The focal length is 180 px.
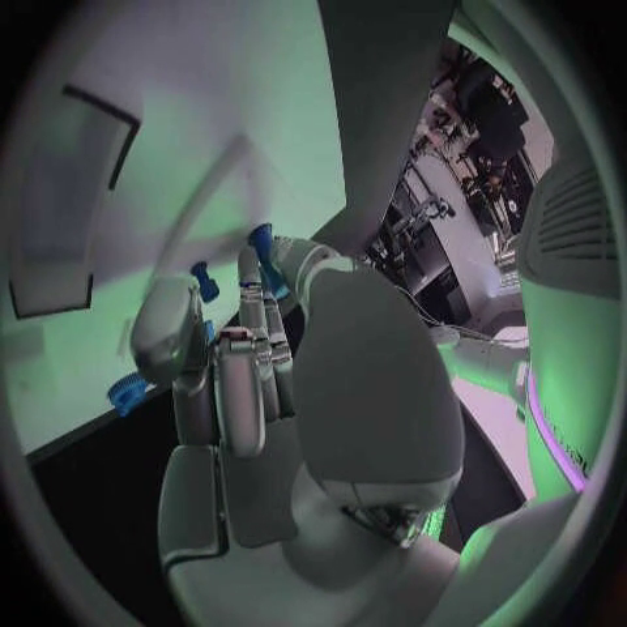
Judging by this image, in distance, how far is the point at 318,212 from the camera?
0.176 metres

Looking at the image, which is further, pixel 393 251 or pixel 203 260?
pixel 393 251

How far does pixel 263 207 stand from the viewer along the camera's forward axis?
11.2 cm

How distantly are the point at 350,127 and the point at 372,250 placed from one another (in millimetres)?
534

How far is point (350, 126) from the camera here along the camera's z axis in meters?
0.095

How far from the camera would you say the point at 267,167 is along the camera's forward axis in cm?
8.7

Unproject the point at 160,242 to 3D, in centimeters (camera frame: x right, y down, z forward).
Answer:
(-7.9, -3.0, 7.0)

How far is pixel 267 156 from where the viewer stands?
0.264ft

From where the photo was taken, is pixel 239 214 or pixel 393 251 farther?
pixel 393 251

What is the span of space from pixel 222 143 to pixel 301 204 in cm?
9.2

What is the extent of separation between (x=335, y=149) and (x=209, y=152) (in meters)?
0.092

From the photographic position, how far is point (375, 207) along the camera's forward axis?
0.977 ft

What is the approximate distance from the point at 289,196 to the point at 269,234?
29 millimetres

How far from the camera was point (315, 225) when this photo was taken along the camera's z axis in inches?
7.83

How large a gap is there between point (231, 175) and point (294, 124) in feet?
0.132

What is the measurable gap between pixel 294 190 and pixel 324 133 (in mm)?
41

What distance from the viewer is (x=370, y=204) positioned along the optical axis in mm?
267

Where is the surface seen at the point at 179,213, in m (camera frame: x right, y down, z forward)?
(-0.064, -0.040, 0.068)

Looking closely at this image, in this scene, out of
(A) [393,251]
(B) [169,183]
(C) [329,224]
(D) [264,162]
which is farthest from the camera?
(A) [393,251]

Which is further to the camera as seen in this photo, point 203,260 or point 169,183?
point 203,260

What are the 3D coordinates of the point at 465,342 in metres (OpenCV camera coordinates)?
(0.404, 0.062, 0.343)

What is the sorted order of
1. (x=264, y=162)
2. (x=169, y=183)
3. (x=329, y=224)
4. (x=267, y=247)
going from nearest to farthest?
(x=169, y=183)
(x=264, y=162)
(x=267, y=247)
(x=329, y=224)

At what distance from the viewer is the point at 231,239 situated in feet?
0.368
